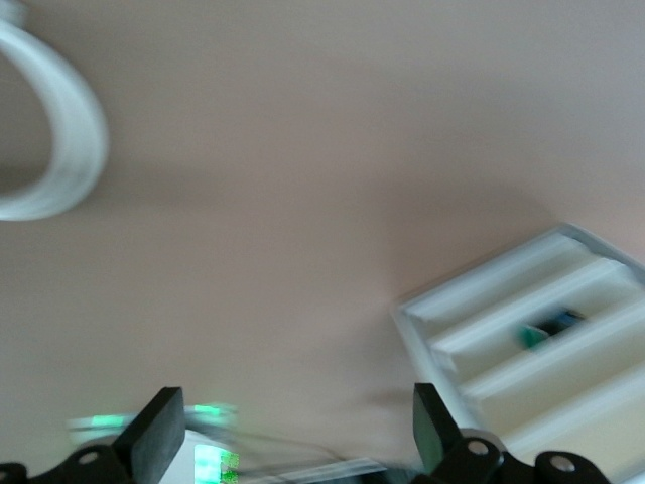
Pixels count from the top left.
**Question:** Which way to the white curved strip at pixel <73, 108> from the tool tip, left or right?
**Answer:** left

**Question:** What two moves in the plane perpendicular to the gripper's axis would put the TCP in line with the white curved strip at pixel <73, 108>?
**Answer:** left by 19.5 centimetres / up by 16.0 centimetres

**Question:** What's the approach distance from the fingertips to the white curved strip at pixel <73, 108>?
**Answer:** about 16.4 centimetres

